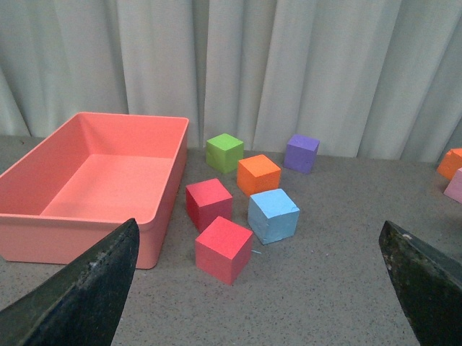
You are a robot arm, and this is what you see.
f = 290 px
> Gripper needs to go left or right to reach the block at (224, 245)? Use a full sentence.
In the photo, the block at (224, 245) is found to the left of the gripper.
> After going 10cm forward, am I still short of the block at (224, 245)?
yes
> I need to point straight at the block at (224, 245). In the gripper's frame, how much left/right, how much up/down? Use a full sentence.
The sideways and vertical offset from the gripper's axis to the block at (224, 245) is 1.8cm left and 20.5cm down.
